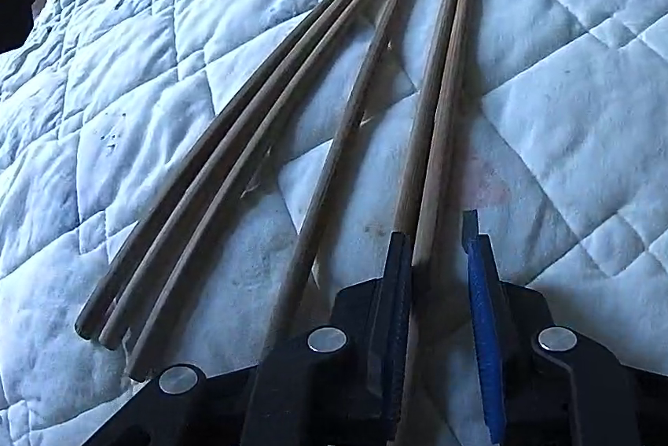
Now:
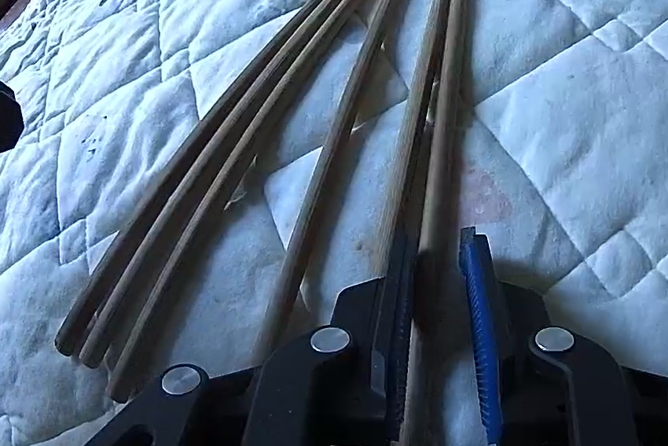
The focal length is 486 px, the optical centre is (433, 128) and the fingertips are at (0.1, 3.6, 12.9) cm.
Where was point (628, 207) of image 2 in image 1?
[620, 193]
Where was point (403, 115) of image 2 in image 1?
[409, 109]
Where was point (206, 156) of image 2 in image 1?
[221, 150]
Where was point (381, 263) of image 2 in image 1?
[383, 255]
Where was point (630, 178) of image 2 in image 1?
[623, 166]
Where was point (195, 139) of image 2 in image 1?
[211, 134]
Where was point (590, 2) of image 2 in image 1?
[587, 2]
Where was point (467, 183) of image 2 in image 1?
[469, 170]
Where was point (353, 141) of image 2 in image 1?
[361, 134]
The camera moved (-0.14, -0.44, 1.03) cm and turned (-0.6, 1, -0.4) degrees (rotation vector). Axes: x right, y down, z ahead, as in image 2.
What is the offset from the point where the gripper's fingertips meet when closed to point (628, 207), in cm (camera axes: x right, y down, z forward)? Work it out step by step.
Match in image 1: (620, 193)
Lens distortion: large, but it mostly cancels out here
Without the rotation = (620, 193) rotated by (0.6, -1, 0.4) degrees = (610, 189)
Parallax in x = 610 − 628 = -18 px
Pixels from centre = 610 − 433 = 177 px
Depth = (focal length × move right − pixels from centre × move ahead) ÷ parallax = (486 × (-0.14) − 177 × 1.03) ÷ (-18) = (-68.04 − 182.31) ÷ (-18) = -250.35 ÷ (-18) = 13.9 cm
Right of the camera ≈ 6.0 cm
Down from the camera ≈ 2.4 cm
From the fingertips = (right, down, depth) − fingertips = (6.0, 2.4, 13.9) − (0.1, 3.6, 12.9) = (5.9, -1.2, 1.0) cm
Between the fingers? no
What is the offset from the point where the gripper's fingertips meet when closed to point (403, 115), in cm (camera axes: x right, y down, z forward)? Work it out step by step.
Match in image 1: (409, 109)
Lens distortion: small
Without the rotation = (409, 109) rotated by (0.6, -1, 0.4) degrees = (401, 104)
Parallax in y = 104 − 115 = -11 px
Pixels from centre = 104 − 128 = -24 px
Depth = (focal length × move down − pixels from centre × move ahead) ÷ parallax = (486 × (-0.44) − (-24) × 1.03) ÷ (-11) = (-213.84 − (-24.72)) ÷ (-11) = -189.12 ÷ (-11) = 17.2 cm
Right of the camera = (x − centre x) × depth ÷ focal length = (403 − 433) × 17.2 ÷ 486 = -1.1 cm
Down from the camera = (y − centre y) × depth ÷ focal length = (115 − 128) × 17.2 ÷ 486 = -0.5 cm
From the fingertips = (right, down, depth) − fingertips = (-1.1, -0.5, 17.2) − (0.1, 3.6, 12.9) = (-1.2, -4.1, 4.3) cm
Between the fingers? no
